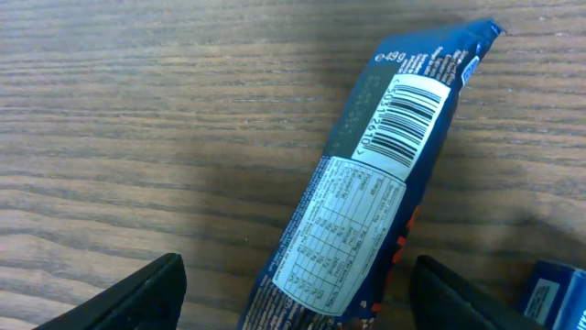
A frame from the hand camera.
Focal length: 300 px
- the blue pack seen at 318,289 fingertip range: 0.018 metres
